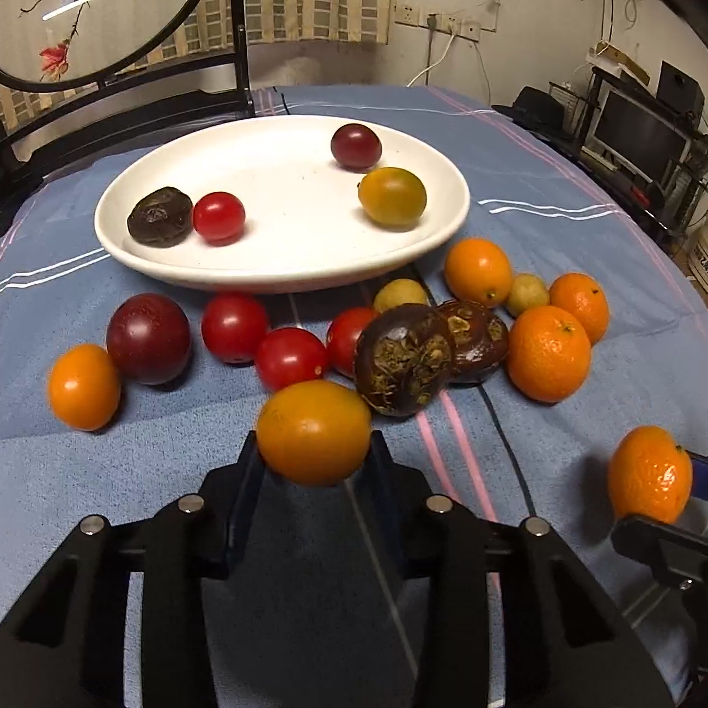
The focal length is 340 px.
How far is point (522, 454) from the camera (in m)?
0.12
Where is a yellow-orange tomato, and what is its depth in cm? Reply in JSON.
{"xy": [313, 432], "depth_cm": 9.6}
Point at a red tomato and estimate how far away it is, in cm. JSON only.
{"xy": [219, 215], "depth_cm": 16.8}
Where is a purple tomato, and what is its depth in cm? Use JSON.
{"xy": [355, 145], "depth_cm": 22.0}
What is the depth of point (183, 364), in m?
0.14
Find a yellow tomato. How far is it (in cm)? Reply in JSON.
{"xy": [392, 196], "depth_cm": 17.2}
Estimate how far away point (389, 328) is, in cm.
10.8
